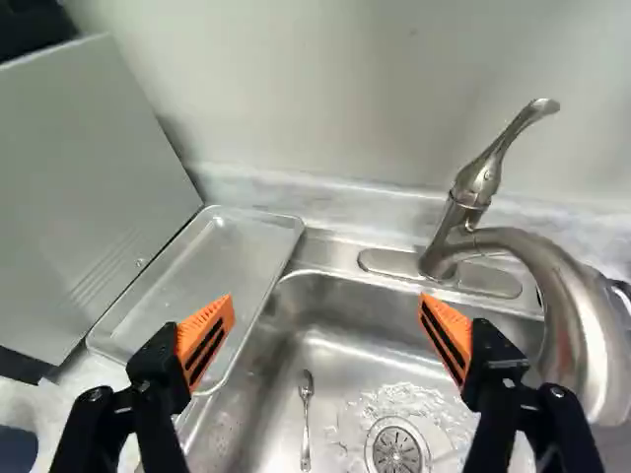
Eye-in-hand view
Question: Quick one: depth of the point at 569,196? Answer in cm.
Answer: 32.9

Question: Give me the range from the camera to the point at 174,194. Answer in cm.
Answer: 40.6

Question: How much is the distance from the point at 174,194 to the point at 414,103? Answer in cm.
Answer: 40.9

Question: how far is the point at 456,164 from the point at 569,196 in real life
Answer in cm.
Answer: 16.9

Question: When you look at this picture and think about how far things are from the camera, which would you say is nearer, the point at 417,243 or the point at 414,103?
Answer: point at 414,103

